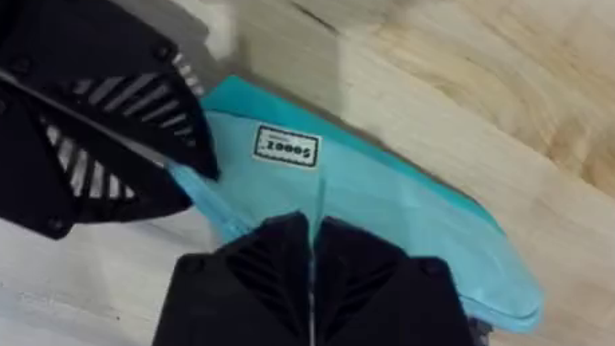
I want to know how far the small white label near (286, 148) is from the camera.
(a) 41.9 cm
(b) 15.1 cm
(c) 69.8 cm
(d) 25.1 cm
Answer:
(d)
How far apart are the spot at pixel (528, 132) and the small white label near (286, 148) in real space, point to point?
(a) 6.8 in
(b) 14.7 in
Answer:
(a)
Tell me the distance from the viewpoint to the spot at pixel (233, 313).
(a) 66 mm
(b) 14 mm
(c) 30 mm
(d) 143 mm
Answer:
(d)
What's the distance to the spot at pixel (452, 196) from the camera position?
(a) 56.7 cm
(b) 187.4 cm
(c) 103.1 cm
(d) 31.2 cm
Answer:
(d)
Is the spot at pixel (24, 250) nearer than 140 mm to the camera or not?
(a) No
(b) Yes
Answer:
(a)
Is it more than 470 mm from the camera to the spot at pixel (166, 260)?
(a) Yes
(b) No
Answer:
(b)
